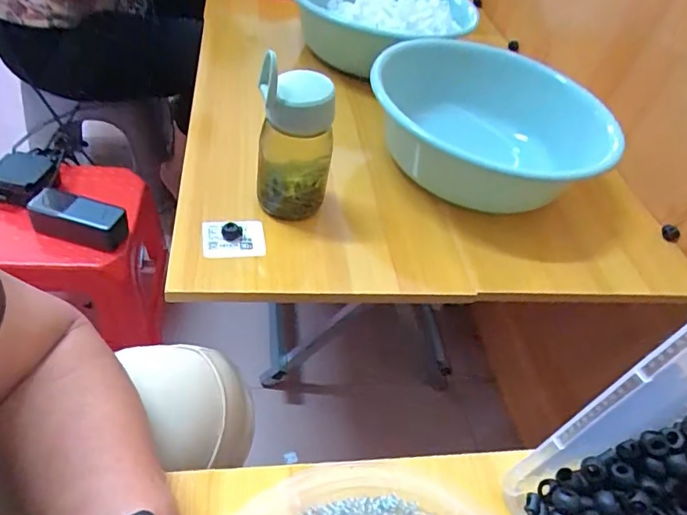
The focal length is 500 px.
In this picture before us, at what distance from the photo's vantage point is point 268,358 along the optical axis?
0.881 metres

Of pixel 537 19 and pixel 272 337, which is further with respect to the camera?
pixel 537 19

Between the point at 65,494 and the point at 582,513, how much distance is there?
31.6 cm

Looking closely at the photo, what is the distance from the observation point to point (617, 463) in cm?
35.4

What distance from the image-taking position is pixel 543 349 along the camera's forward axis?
921 millimetres

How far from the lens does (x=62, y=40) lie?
79.4 centimetres

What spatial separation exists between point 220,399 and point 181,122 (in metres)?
0.715

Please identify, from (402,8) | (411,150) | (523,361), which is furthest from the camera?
(523,361)

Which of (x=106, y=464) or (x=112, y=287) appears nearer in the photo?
(x=106, y=464)

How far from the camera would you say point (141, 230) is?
1016mm

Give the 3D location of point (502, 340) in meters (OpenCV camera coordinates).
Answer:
(0.293, 0.153, 0.917)

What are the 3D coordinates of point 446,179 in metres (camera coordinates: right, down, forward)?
(0.131, -0.099, 0.637)

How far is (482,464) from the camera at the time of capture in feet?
1.230

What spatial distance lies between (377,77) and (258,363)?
523 mm

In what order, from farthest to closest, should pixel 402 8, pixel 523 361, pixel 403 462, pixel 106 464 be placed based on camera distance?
pixel 523 361 > pixel 402 8 > pixel 403 462 > pixel 106 464

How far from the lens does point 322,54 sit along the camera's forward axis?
0.910m

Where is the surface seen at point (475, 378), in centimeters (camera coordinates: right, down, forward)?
(25.8, 23.5, 97.0)

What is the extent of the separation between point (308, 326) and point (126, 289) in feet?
0.937

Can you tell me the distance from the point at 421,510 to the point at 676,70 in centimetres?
62.3

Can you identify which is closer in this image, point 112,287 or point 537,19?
point 112,287

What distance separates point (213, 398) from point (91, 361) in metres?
0.118

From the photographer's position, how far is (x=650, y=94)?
664 mm

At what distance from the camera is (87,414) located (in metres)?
0.286
